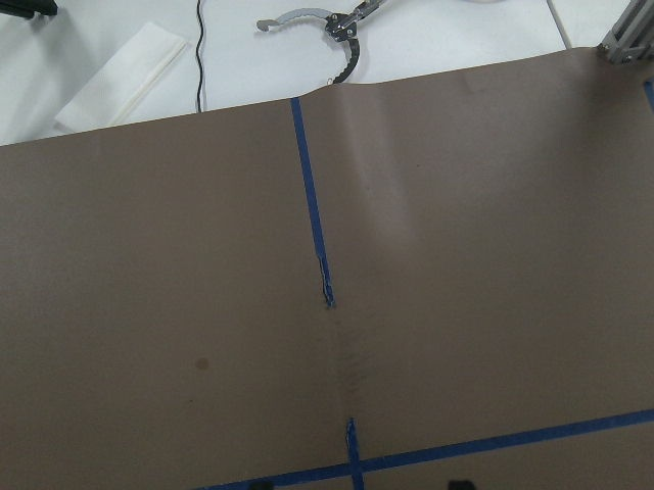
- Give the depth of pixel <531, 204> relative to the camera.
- approximately 497 mm
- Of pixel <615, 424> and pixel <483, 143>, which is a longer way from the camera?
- pixel <483, 143>
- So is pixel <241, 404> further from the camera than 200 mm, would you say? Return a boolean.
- true
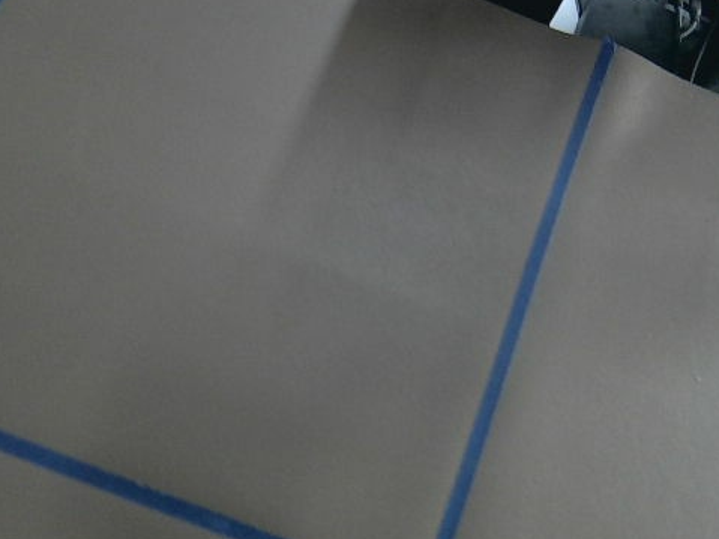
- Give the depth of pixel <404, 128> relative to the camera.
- approximately 469 mm
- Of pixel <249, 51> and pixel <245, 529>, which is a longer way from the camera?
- pixel <249, 51>
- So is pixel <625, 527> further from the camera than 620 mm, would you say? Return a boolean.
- false
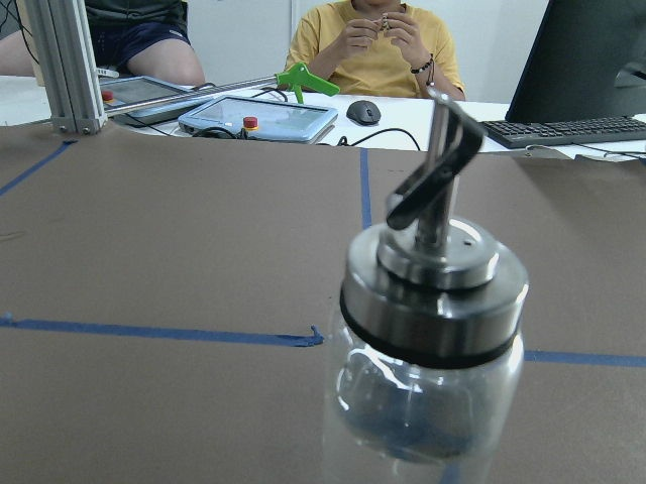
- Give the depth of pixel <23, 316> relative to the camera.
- approximately 344 mm
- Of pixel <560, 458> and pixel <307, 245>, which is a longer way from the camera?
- pixel <307, 245>
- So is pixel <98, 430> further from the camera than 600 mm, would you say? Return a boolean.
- false
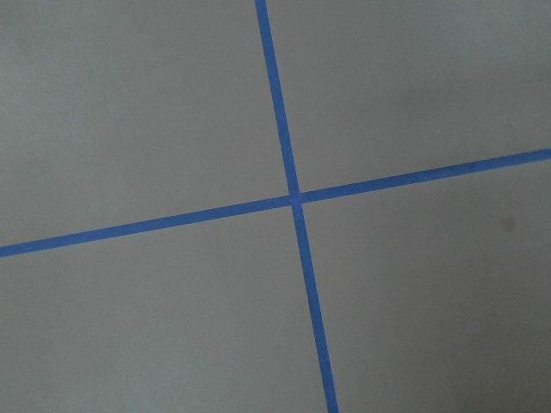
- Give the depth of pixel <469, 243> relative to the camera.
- approximately 368 mm
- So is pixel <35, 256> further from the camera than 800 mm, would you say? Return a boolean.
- false
